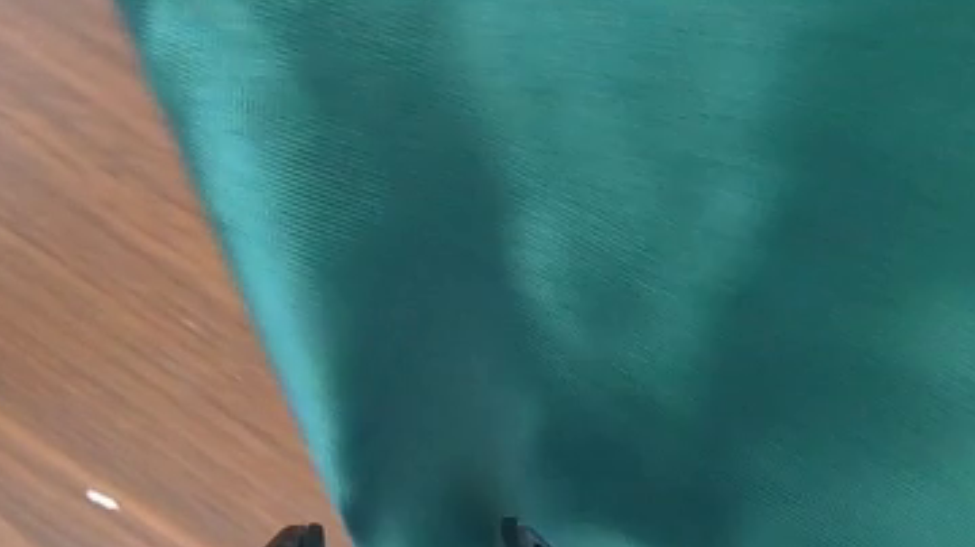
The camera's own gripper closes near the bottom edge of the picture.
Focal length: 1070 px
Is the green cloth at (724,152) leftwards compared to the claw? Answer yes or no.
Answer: No
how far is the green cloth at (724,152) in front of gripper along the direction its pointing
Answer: Roughly 0.9 cm.
